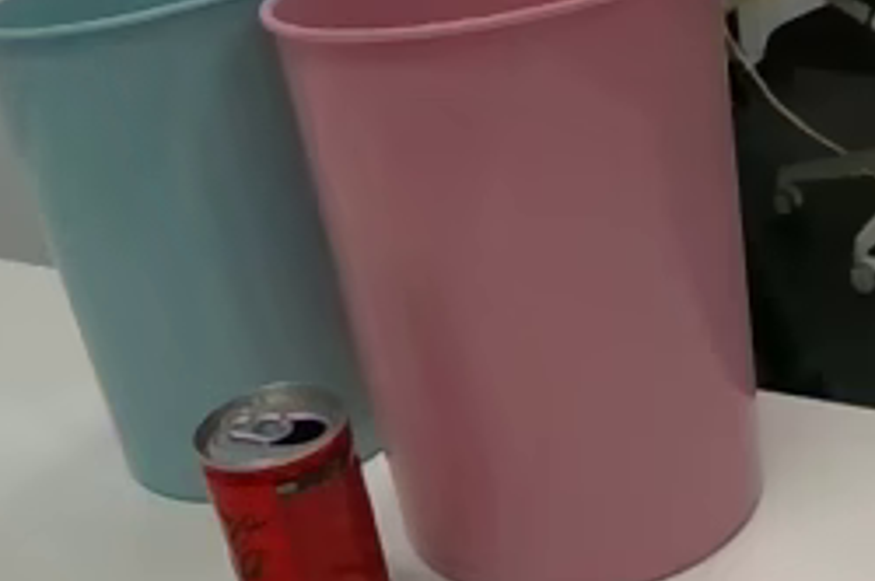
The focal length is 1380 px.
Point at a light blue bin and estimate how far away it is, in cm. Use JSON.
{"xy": [173, 187], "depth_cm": 54.9}
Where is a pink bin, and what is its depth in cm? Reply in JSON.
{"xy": [530, 239], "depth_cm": 44.5}
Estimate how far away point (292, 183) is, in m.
0.567
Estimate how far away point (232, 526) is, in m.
0.452
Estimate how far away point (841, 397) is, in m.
2.206
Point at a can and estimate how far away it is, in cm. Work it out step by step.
Location: (306, 544)
Opposite edges: (234, 569), (375, 526)
Apparent size = √((375 − 234)² + (569 − 526)²) = 147 px
Physical size ≈ 4.9 cm
Distance = focal length × physical size / apparent size = 1380 × 4.9 / 147 = 46.0 cm
